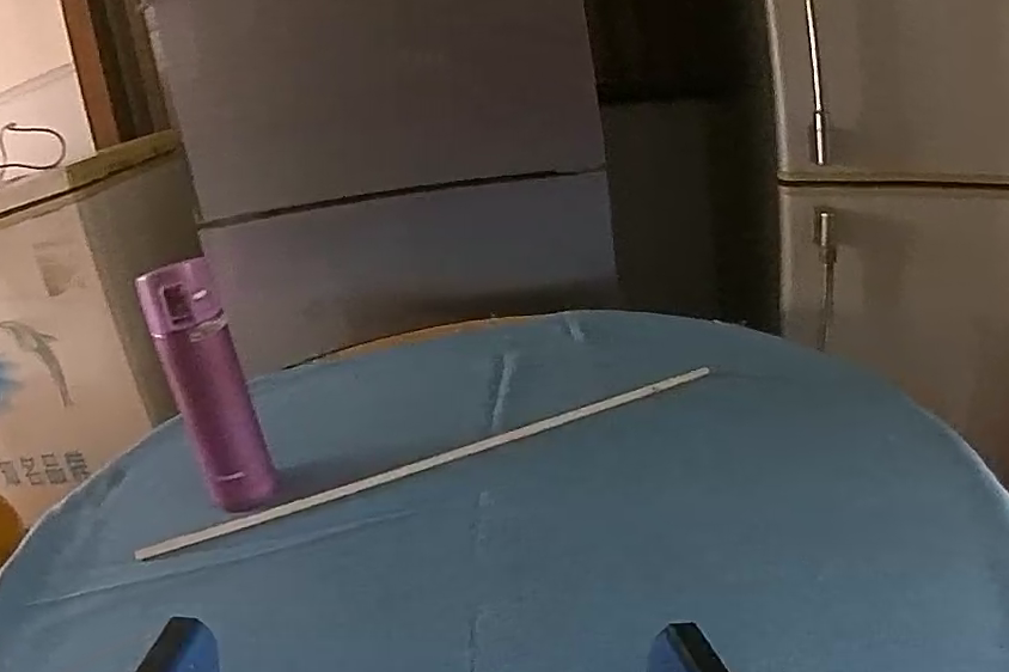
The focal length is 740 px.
With the gripper opened to 110 millimetres, will the purple flask fit between the fingers?
1. Yes
2. No
1
